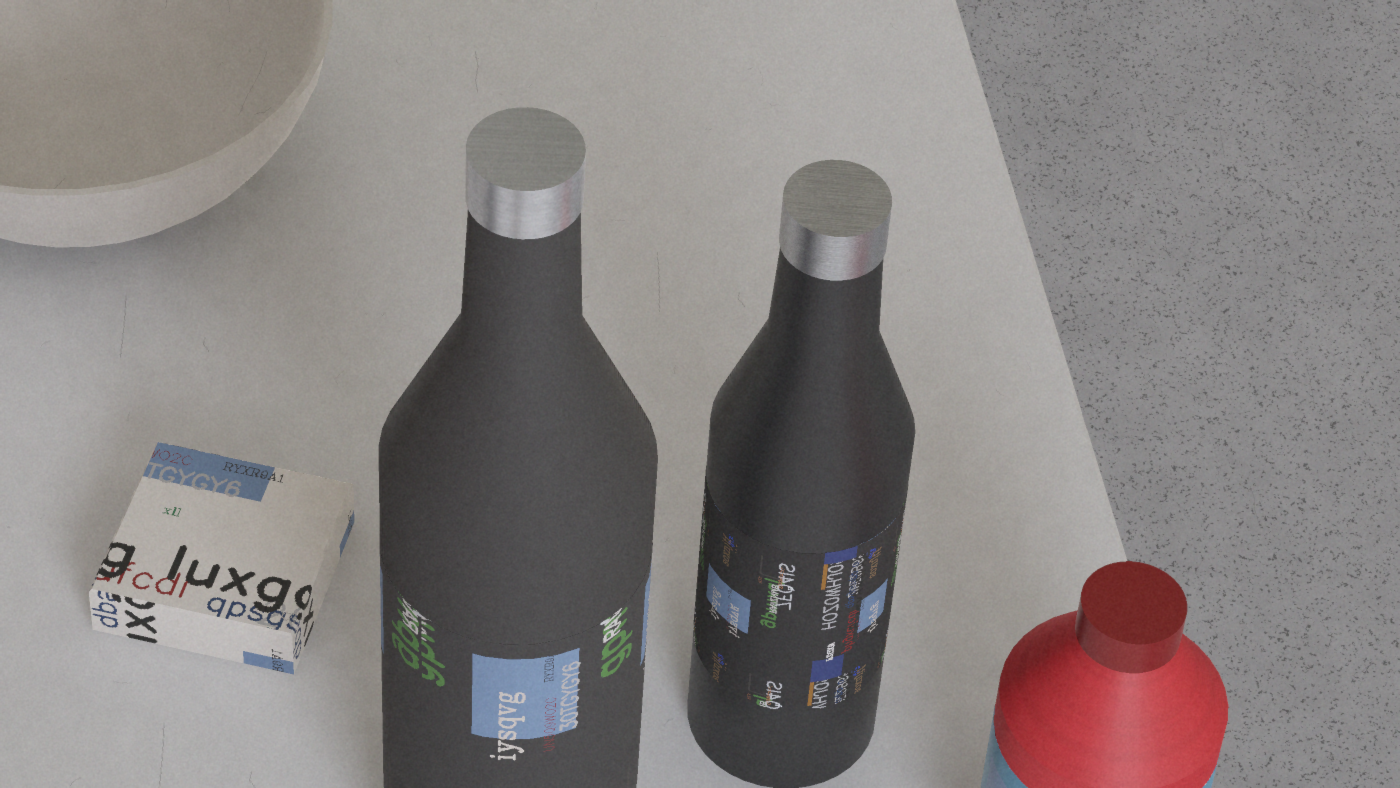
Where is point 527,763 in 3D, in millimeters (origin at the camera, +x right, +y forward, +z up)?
(-49, 1089, -104)

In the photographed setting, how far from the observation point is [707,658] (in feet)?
3.879

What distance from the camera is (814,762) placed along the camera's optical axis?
1.199m

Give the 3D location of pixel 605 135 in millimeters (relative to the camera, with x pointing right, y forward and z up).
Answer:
(-34, 1400, 94)

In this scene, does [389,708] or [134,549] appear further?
[134,549]

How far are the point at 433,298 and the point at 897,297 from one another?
0.162 m

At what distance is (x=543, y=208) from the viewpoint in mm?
958

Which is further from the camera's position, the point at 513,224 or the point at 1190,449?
the point at 1190,449

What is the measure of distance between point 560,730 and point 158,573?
0.199m

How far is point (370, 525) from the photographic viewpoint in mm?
1270

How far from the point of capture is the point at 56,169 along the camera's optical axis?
53.86 inches

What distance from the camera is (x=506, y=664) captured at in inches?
41.55

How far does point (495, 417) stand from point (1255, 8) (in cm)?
194.4

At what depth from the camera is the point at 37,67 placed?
1401 mm

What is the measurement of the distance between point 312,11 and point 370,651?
25.1 centimetres

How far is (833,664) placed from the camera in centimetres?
116.4

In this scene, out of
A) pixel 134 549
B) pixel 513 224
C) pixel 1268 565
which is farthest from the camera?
pixel 1268 565
